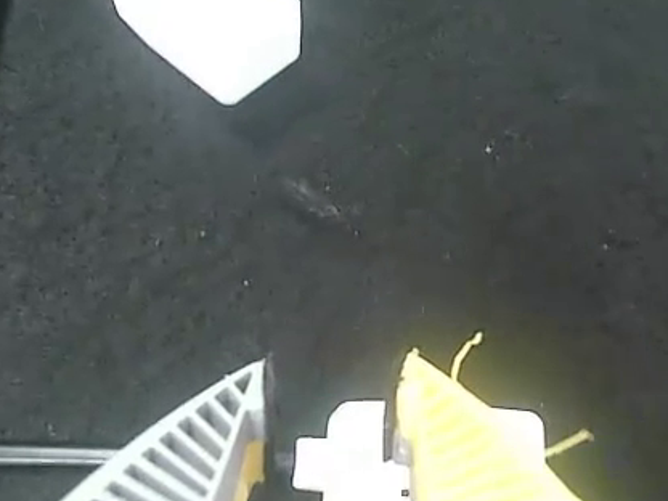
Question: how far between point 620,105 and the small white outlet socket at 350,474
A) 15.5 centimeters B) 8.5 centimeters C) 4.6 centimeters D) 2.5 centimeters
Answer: A

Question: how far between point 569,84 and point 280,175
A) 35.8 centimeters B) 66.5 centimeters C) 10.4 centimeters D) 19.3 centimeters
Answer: C

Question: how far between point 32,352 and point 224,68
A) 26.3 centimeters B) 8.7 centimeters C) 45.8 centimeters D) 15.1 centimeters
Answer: B

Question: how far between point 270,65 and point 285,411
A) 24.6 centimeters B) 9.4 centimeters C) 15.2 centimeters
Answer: B

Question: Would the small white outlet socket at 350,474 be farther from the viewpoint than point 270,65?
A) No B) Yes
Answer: A

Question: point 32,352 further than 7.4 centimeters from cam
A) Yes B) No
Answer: A

